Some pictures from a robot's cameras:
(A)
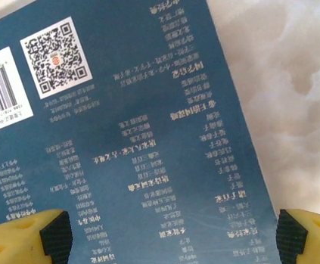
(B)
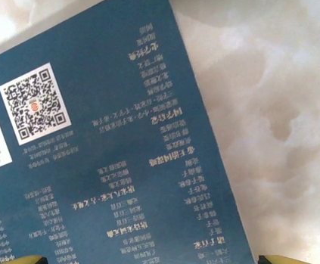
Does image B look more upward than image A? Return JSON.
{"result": "yes"}
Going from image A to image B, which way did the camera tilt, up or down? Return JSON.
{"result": "up"}
